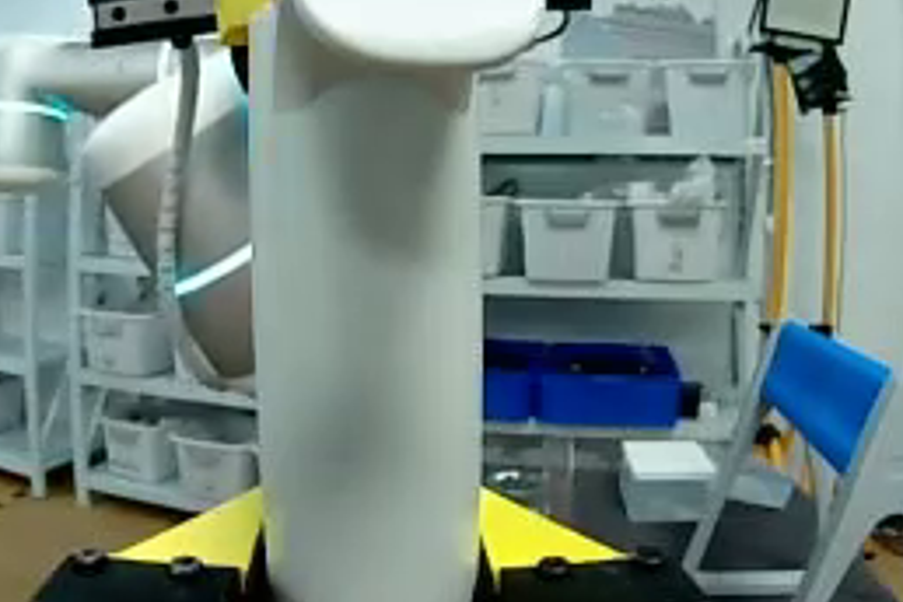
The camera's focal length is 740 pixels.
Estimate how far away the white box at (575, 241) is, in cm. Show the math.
Actual size ≈ 25.1 cm
Edges: (523, 241), (610, 241)
Apparent size = 610 − 523 = 87 px
Depth = focal length × actual size ÷ apparent size = 740 × 25.1 ÷ 87 = 213.5 cm
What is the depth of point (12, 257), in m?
2.622
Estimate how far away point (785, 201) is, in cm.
182.3
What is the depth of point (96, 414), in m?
2.754
